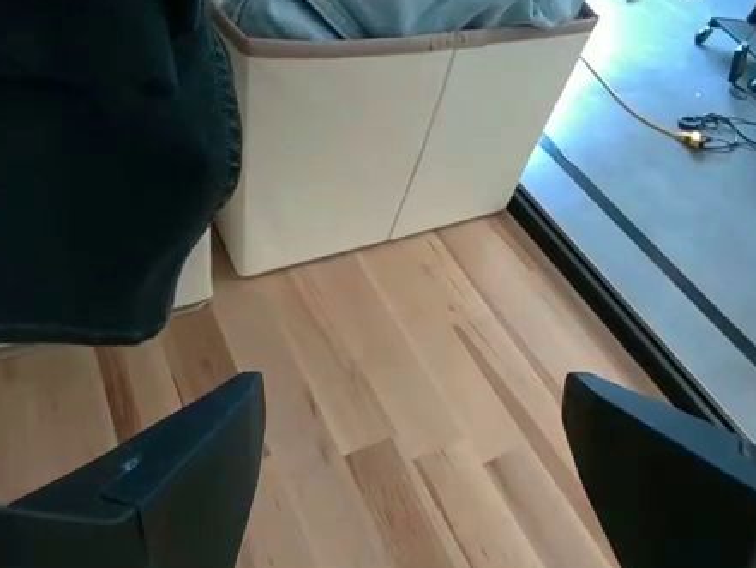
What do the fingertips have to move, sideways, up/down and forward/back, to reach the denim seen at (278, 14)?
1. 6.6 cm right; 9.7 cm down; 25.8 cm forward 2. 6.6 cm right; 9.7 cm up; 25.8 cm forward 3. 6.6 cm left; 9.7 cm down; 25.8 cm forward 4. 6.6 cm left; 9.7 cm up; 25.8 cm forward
4.
